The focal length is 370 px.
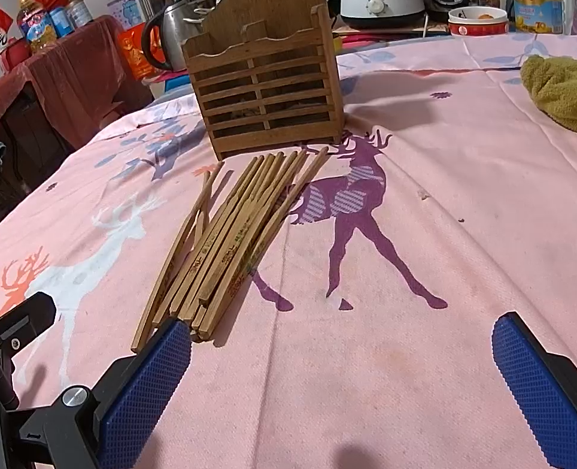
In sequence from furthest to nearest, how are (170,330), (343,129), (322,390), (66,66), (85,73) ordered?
(85,73) → (66,66) → (343,129) → (322,390) → (170,330)

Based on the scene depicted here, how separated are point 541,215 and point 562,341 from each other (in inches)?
3.85

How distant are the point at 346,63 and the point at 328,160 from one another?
318 mm

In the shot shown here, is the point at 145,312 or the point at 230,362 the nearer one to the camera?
the point at 230,362

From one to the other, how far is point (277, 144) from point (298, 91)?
0.221 ft

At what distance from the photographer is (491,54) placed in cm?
46.5

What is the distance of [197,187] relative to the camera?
35.2 cm

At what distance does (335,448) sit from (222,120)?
0.333 metres

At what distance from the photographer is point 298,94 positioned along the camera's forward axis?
13.28 inches

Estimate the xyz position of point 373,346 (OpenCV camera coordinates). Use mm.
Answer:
(40, 55, 171)

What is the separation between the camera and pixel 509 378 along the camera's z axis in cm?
8.8

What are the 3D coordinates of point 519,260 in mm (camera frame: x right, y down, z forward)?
(129, 16, 179)

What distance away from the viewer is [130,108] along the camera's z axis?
2093 mm

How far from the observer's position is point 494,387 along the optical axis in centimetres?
13.2

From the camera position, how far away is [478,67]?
0.435 meters

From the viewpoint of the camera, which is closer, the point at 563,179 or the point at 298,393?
the point at 298,393

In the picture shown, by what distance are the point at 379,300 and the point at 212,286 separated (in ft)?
0.340

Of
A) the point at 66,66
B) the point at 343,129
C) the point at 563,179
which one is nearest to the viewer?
the point at 563,179

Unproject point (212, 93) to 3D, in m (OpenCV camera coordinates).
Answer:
(-0.082, -0.143, 0.356)

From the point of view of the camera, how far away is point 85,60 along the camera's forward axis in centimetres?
162.6

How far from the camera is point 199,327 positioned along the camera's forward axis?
0.669 feet

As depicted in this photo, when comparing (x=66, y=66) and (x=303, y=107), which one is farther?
(x=66, y=66)

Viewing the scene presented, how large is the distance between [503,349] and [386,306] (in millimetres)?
94
